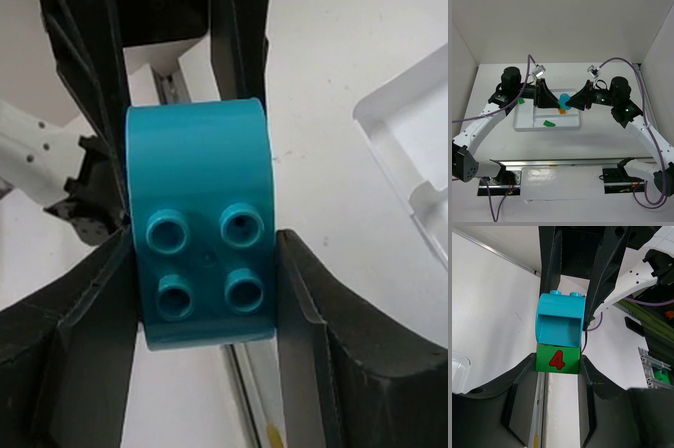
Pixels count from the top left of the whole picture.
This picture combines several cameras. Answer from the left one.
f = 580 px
Can you estimate how long the cyan brick at (x=196, y=237) is? Answer in millimeters.
=> 57 mm
Not the length, the width: how wide is the cyan brick at (x=196, y=237)? Answer in millimeters.
=> 31 mm
Please tell me the depth of the cyan brick at (x=196, y=237) as seen from the camera. Answer in millimeters.
=> 129 mm
